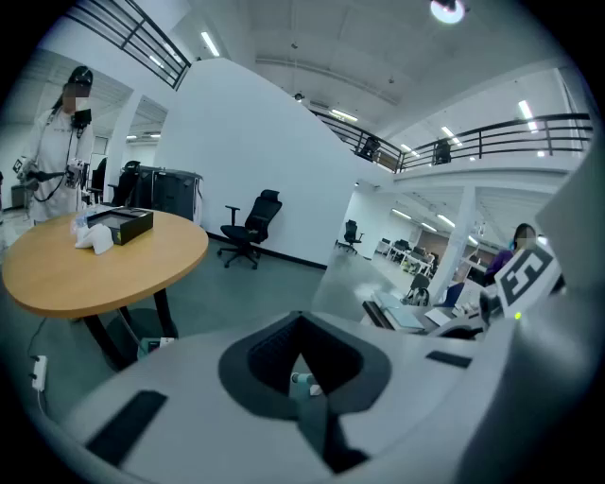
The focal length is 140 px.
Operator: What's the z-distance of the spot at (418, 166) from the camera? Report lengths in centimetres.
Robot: It's 295.9cm away.
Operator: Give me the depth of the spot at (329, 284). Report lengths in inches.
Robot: Somewhere near 85.6in.
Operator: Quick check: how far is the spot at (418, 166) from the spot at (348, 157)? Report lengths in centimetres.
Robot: That's roughly 242.3cm.
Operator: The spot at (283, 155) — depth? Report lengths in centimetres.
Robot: Roughly 212.0cm from the viewpoint.
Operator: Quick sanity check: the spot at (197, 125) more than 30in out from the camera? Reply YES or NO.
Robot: YES
